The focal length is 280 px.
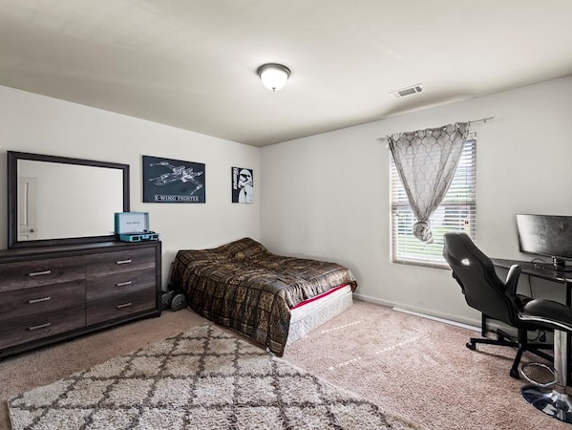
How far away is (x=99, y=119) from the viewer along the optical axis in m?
3.14

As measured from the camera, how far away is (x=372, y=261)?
375 centimetres

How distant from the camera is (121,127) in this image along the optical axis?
3.32 m

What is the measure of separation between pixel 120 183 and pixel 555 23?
407 cm

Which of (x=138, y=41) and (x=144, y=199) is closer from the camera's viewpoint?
(x=138, y=41)

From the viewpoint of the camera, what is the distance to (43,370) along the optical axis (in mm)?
2118

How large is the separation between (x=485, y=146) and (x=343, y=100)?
1.54 m

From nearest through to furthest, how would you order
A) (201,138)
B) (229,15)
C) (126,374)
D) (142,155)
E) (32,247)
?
(229,15) < (126,374) < (32,247) < (142,155) < (201,138)

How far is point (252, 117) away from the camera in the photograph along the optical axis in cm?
344

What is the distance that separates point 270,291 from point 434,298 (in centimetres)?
197

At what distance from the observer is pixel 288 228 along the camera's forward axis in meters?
4.66

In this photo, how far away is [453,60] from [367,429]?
266cm

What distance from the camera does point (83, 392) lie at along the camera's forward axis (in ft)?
6.07

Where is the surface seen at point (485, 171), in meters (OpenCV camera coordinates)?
(2.07, -0.45, 2.93)

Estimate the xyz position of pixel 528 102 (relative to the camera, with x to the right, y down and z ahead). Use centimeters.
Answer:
(231, -107, 270)

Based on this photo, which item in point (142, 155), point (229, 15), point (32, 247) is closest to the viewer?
point (229, 15)

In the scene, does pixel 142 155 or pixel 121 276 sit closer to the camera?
pixel 121 276

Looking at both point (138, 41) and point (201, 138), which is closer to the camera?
point (138, 41)

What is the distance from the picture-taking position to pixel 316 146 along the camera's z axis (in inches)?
169

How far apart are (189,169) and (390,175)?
2.76 metres

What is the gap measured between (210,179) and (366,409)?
139 inches

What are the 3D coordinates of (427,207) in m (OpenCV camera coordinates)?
(1.63, -0.08, 3.24)

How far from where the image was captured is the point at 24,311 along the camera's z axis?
7.44 ft
